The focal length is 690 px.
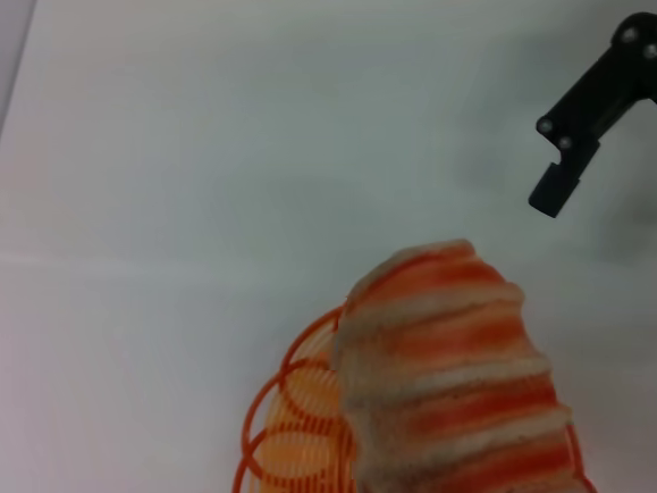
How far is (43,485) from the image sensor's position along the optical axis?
0.343 m

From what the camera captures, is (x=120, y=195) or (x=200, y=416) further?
(x=120, y=195)

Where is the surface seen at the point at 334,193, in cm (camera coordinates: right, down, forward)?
(0.3, -2.7, 35.6)

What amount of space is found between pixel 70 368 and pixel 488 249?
0.220m

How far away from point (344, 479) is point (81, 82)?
0.936 ft

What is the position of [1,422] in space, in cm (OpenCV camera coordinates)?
(-16.9, 9.1, 36.1)

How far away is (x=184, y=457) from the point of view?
33.0cm

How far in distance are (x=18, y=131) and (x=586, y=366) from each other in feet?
1.131

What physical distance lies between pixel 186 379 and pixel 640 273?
8.54 inches

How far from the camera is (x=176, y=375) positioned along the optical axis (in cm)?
34.5

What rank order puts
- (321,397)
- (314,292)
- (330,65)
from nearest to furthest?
(321,397), (314,292), (330,65)

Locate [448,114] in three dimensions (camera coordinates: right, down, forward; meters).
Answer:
(0.062, -0.068, 0.354)

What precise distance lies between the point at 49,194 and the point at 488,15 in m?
0.264

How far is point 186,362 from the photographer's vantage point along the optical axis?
34.6 centimetres

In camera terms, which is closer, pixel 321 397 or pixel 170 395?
pixel 321 397

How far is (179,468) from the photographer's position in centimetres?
32.9

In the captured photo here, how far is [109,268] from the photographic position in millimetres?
375

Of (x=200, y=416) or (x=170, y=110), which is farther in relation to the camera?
(x=170, y=110)

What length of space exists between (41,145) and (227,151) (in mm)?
120

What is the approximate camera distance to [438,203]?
34.0 centimetres

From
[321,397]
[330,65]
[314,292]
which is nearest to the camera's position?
[321,397]

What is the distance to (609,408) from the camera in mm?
290

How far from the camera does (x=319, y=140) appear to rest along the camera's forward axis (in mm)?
369
